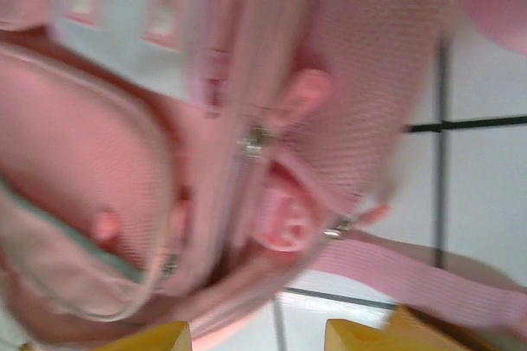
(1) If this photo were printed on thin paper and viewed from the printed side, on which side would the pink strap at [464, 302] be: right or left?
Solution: right
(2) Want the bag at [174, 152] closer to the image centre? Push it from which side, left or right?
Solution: left
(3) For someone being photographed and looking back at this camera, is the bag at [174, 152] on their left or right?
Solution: right
